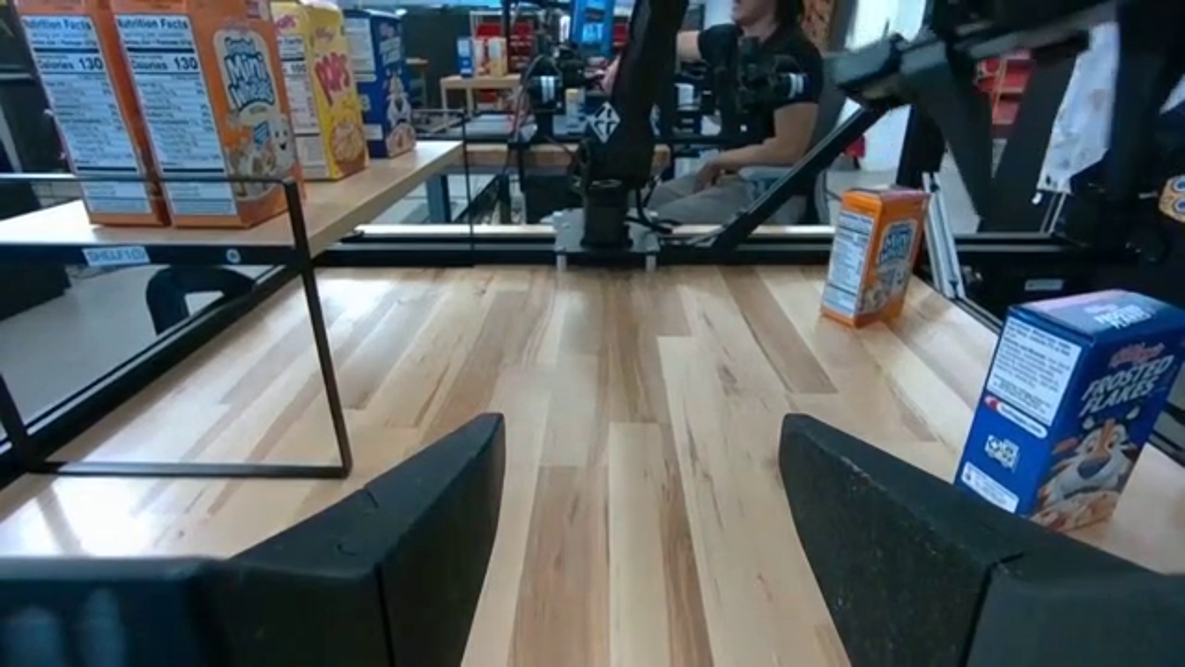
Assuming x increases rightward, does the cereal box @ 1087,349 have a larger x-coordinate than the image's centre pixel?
yes

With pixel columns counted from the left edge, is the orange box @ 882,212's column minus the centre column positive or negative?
positive

